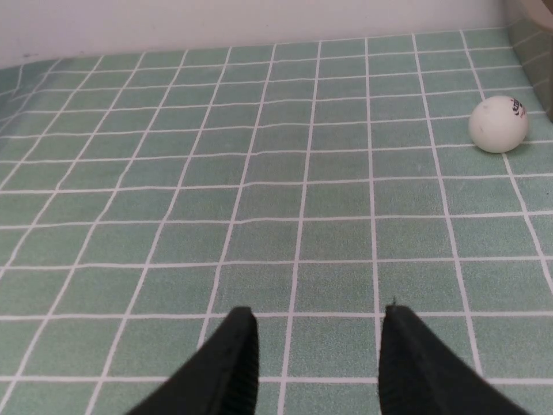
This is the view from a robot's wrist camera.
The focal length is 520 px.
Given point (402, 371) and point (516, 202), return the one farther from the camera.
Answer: point (516, 202)
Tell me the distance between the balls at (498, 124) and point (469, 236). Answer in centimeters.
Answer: 8.9
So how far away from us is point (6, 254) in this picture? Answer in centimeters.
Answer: 36.2
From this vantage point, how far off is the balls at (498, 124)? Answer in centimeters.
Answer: 35.4
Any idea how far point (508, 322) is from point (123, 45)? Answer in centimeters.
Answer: 48.8
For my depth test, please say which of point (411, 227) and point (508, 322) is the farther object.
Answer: point (411, 227)
